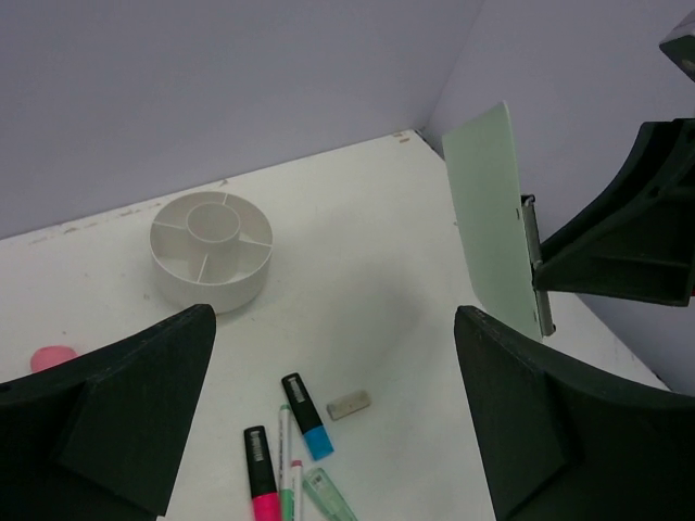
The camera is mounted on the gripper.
Question: In this photo, does the highlighters at (307,416) lie less than 10 inches from the point the shot was taken from? Reply YES or NO.
Answer: NO

Question: Which is more close to camera, the point at (466,90) or the point at (517,200)? Answer in a sentence.
Answer: The point at (517,200) is in front.

Question: Is the point at (541,226) more than 16 inches from where the picture was taken? Reply YES or NO.
Answer: YES

Question: What's the range from the camera to the point at (400,502)? Answer in a sentence.
Answer: The camera is 19.0 inches from the point at (400,502).

Question: Estimate the distance from the camera to the point at (354,310). Tell me briefly.
Answer: Looks like 24.3 inches.

